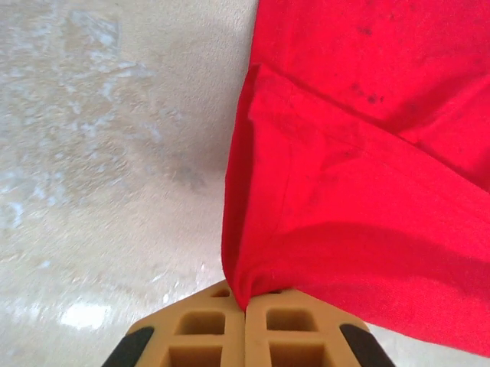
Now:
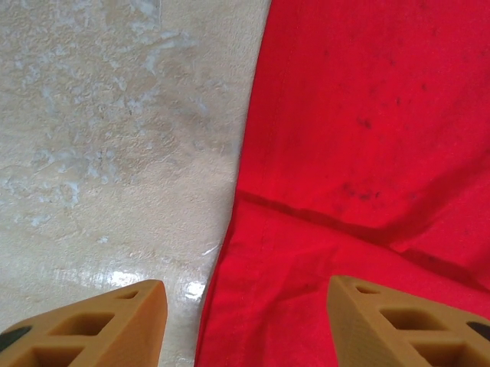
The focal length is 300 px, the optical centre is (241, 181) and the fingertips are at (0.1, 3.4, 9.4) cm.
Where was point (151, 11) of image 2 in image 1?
[110, 42]
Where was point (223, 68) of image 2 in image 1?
[177, 98]
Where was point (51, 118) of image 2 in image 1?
[0, 138]
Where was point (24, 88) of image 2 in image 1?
out of view
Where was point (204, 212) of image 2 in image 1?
[153, 236]
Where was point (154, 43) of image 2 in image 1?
[111, 72]
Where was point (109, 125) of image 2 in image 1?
[60, 146]
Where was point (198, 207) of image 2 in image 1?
[147, 232]
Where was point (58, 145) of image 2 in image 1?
[4, 164]
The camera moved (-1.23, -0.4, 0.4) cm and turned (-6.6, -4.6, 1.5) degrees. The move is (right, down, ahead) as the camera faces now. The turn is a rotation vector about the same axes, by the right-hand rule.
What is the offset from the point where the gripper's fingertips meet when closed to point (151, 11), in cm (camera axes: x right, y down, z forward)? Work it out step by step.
In image 1: (110, 42)
Lens distortion: small
Without the rotation = (110, 42) rotated by (6.6, 4.6, -1.5) degrees = (127, 6)
Shift in x = 127 - 151 = -24 px
Pixels from centre = 127 - 241 = -114 px
Depth = (focal length * move right - pixels from centre * move ahead) / shift = (300 * (-1.23) - (-114) * 0.4) / (-24) = (-369 - (-45.6)) / (-24) = -323.4 / (-24) = 13.5 cm
Right of the camera ≈ -4.1 cm
Down from the camera ≈ -7.8 cm
From the fingertips = (right, down, depth) - fingertips = (-4.1, -7.8, 13.5) - (0.1, 3.4, 9.4) = (-4.2, -11.2, 4.1) cm
If I closed now, would that point be between the fingertips? no
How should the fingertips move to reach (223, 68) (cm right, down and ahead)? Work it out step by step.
In image 1: (177, 98)
Lens distortion: small
Without the rotation = (177, 98) rotated by (6.6, 4.6, -1.5) degrees = (197, 62)
Shift in x = 197 - 223 = -26 px
Pixels from centre = 197 - 241 = -44 px
Depth = (focal length * move right - pixels from centre * move ahead) / shift = (300 * (-1.23) - (-44) * 0.4) / (-26) = (-369 - (-17.6)) / (-26) = -351.4 / (-26) = 13.5 cm
Right of the camera = (x - centre x) * depth / focal length = (223 - 241) * 13.5 / 300 = -0.8 cm
Down from the camera = (y - centre y) * depth / focal length = (68 - 181) * 13.5 / 300 = -5.1 cm
From the fingertips = (right, down, depth) - fingertips = (-0.8, -5.1, 13.5) - (0.1, 3.4, 9.4) = (-0.9, -8.5, 4.1) cm
If I closed now, would that point be between the fingertips? no
